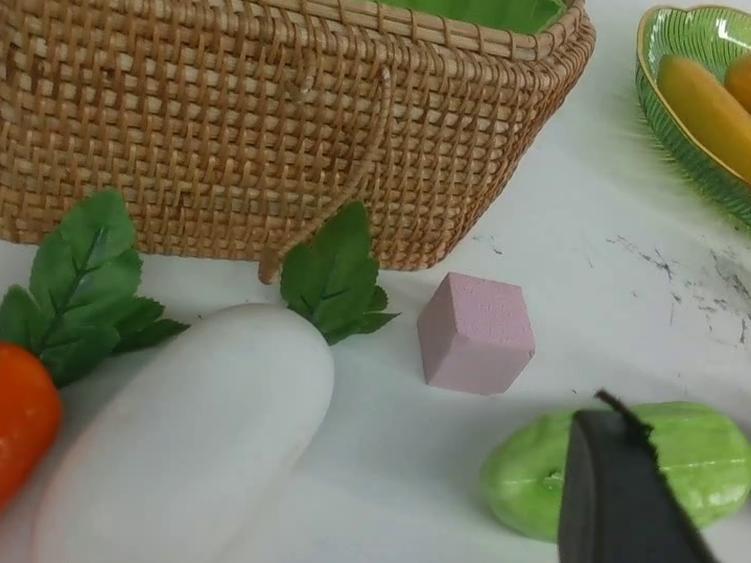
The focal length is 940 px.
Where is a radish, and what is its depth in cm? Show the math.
Pixel: (185, 452)
Opposite edges: (106, 405), (247, 522)
Size in the image = √((247 − 106)² + (522 − 405)²) = 183 px
Physical size ≈ 5.5 cm
Depth = focal length × physical size ÷ size in the image = 940 × 5.5 ÷ 183 = 28.3 cm
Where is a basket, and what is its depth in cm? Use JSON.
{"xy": [171, 78], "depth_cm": 31.7}
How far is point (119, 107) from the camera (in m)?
0.321
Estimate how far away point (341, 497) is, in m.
0.338
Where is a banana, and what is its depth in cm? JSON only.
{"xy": [714, 118], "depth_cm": 55.4}
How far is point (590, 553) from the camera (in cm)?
8.6
